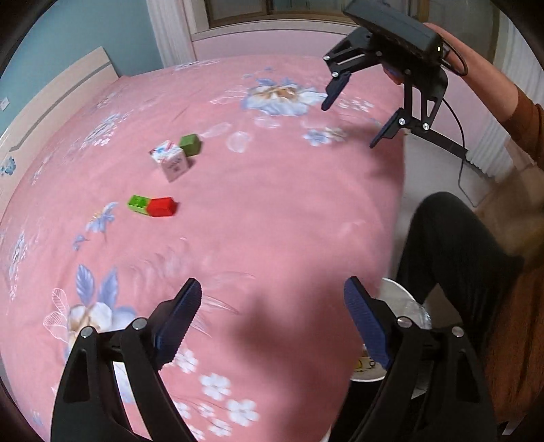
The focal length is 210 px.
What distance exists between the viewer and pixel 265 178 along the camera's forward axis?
0.917 feet

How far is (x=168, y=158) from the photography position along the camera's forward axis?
0.912 feet

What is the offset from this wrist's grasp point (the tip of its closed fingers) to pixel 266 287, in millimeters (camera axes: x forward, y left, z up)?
(71, 7, -27)

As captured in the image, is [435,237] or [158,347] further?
[435,237]

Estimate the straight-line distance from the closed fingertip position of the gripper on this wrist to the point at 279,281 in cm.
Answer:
7.6

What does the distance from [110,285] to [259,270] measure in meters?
0.211

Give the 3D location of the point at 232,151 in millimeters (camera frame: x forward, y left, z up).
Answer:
(319, 67, 121)

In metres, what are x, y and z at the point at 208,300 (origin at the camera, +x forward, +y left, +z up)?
(0.198, 0.068, -0.077)

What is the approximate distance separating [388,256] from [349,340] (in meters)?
0.140

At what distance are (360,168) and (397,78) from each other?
14.5cm

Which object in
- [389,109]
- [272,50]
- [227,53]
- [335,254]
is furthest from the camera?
[227,53]

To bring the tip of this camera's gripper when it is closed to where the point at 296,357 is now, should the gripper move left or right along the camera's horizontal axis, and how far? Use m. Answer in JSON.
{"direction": "right", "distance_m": 0.022}

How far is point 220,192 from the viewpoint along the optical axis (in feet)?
0.905

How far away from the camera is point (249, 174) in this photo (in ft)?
0.942

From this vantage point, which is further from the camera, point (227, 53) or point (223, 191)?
point (227, 53)

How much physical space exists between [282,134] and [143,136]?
34.5 centimetres

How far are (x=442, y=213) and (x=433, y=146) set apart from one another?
1250mm

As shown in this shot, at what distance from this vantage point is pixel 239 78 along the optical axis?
50.6 centimetres

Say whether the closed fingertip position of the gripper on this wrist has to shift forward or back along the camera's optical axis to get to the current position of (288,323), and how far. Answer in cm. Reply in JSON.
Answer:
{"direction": "forward", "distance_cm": 5.2}

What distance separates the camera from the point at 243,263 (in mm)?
217

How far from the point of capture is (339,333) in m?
0.183

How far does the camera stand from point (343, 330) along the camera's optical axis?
0.607 feet

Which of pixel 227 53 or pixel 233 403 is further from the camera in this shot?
pixel 227 53

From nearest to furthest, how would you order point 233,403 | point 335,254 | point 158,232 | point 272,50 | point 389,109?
point 233,403 < point 335,254 < point 158,232 < point 389,109 < point 272,50

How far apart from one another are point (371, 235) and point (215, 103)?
0.441 metres

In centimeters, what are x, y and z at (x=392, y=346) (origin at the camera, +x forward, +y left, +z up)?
(6.1, -4.5, -4.6)

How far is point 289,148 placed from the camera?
0.307 metres
